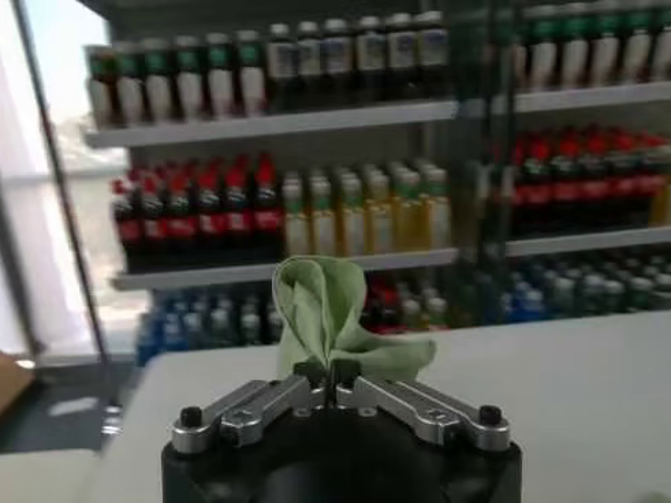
Need depth of the spot at (189, 118) from the camera. Reply in plain English.
Answer: Roughly 42.0 in.
Looking at this photo, what's the depth of the spot at (492, 23)? Reply in plain English.
Answer: Approximately 37.6 in.
I'd like the distance from the camera to the spot at (558, 33). Reply in plain English.
Answer: 44.2 in from the camera.
Tell me the distance from the viewpoint to the spot at (167, 136). Reply in plain English.
Answer: Approximately 41.1 in.
In this picture, how far from the camera is the spot at (51, 67)? Reply in plain English.
Answer: That's 59.9 in.
So how far away from us is the spot at (373, 67) in this picture? Reply in plain English.
Answer: Maybe 42.9 in.
How far into the scene is the spot at (79, 183), counting from the camera? Reply in plain English.
Answer: Roughly 63.6 in from the viewpoint.
Distance between the spot at (189, 118) and the spot at (51, 67) please
Reply in plain English.
Answer: Around 34.1 in, point to point.
